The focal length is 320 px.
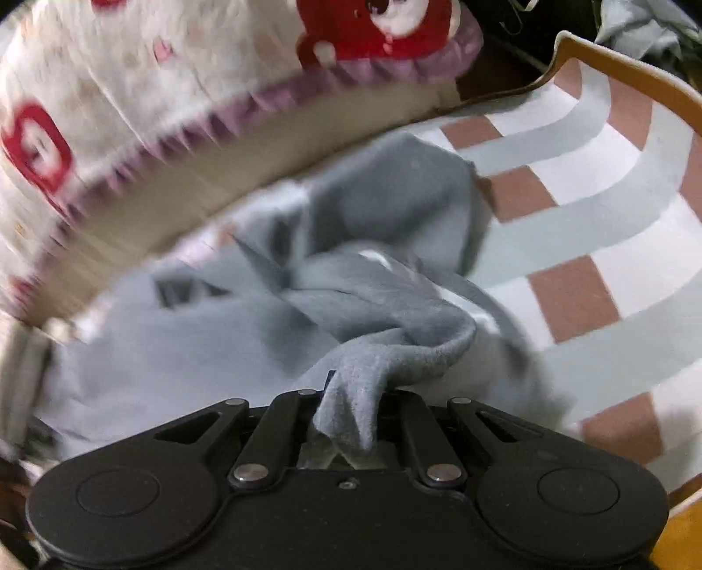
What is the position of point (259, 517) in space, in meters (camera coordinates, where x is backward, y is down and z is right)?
(-0.043, 0.037, -0.014)

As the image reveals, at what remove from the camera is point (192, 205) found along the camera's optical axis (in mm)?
488

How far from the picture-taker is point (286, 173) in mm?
476

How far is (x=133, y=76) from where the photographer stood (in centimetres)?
28.6

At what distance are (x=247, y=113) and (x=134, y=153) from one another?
20.5 cm

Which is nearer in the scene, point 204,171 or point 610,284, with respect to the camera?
point 610,284

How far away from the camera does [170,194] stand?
0.457 m

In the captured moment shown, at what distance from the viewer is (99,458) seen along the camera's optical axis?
4.7cm

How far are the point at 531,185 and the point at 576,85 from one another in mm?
182

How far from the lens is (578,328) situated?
205 mm

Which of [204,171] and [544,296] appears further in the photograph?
[204,171]

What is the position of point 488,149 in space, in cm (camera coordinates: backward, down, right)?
(-33.7, -18.0, 17.6)

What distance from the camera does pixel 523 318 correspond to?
0.232 meters

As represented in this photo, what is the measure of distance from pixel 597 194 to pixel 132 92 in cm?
58.3

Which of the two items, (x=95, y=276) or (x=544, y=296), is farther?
(x=95, y=276)

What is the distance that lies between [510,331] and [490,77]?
17.83 inches

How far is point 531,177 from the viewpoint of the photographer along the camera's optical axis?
0.292m

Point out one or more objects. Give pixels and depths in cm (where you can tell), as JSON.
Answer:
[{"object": "checked cloth", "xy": [614, 228], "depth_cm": 22.0}, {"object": "purple frill", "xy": [214, 126], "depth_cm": 34.6}, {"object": "wooden-edged table", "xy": [632, 74]}]
